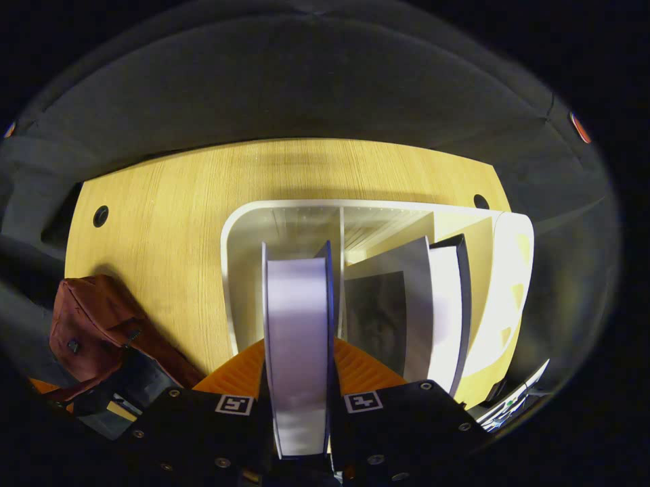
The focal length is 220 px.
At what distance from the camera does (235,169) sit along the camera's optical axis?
33.5 cm

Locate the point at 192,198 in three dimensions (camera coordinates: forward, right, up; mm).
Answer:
(315, -219, 89)

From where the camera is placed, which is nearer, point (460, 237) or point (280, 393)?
point (280, 393)

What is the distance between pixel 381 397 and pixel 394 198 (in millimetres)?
351

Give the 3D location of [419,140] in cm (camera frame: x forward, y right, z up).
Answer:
(35.2, 18.9, 22.1)

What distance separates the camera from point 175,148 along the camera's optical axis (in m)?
0.292

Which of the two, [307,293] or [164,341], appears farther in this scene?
[164,341]

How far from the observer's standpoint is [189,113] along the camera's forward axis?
7.75 inches

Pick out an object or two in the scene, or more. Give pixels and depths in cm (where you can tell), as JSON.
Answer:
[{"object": "bookshelf", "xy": [243, 270]}, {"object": "book", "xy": [298, 325], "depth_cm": 9.7}]

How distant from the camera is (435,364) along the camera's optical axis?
0.311 feet

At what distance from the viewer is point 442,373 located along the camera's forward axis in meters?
0.095

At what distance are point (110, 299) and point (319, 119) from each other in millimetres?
446

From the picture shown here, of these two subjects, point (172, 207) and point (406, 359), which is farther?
point (172, 207)

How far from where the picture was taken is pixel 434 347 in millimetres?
96

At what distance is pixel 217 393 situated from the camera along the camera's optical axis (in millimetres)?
59

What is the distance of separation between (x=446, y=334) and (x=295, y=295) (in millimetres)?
87

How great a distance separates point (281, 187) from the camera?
34.0 cm

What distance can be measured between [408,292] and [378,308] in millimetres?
46
